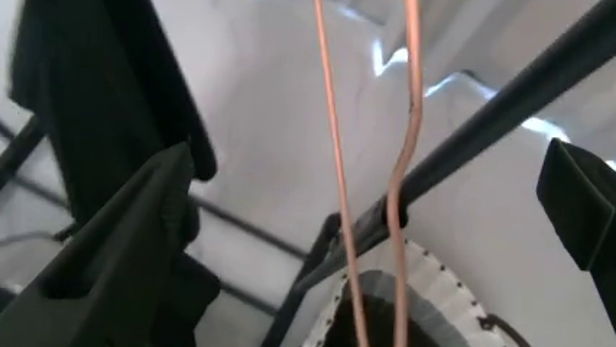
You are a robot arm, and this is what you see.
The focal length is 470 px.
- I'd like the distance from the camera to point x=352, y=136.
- I'd say 1231 mm.
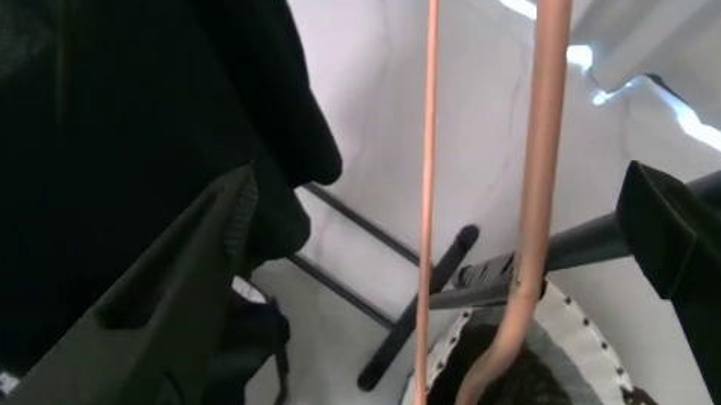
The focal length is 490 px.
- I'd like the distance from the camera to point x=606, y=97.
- I'd say 1116 mm.
